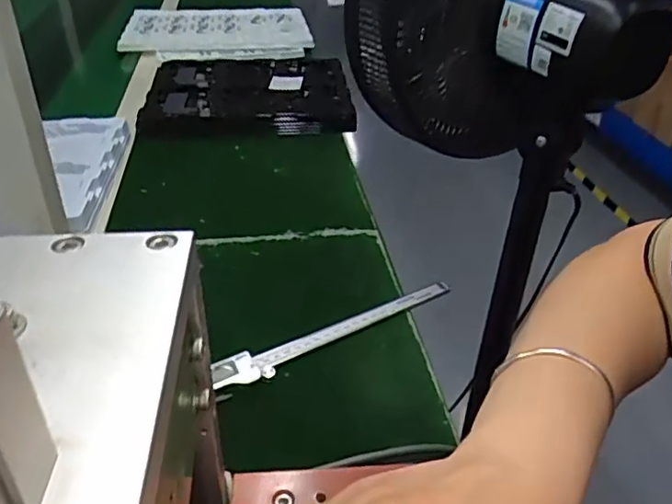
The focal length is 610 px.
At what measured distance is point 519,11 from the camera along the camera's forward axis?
57.0 centimetres

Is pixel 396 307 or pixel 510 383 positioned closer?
pixel 510 383

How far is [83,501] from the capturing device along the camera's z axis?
122 mm

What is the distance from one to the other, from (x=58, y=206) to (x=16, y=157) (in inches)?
2.22

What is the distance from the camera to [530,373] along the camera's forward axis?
29.6 cm

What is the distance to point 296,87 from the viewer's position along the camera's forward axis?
98.6 cm

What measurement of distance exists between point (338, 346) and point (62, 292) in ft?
1.157

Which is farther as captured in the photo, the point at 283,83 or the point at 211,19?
the point at 211,19

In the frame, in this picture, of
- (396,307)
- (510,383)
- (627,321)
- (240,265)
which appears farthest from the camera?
(240,265)

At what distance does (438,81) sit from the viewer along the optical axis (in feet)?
1.964

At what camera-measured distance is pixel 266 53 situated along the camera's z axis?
116.2 centimetres

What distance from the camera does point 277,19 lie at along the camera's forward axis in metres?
1.369

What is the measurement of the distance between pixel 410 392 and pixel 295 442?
97 mm

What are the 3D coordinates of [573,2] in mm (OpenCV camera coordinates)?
(209, -220, 537)

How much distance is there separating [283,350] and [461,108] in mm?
307

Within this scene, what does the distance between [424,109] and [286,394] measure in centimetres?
32.7

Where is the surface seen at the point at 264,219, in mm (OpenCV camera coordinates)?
(-99, -45, 840)

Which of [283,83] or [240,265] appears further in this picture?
[283,83]

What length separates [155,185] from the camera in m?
0.738

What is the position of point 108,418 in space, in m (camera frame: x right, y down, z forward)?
(-0.053, 0.039, 0.140)

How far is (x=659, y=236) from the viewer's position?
0.357m

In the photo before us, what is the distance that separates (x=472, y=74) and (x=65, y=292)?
1.611 ft

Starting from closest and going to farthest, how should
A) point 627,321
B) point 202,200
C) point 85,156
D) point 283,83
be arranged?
point 627,321 → point 85,156 → point 202,200 → point 283,83
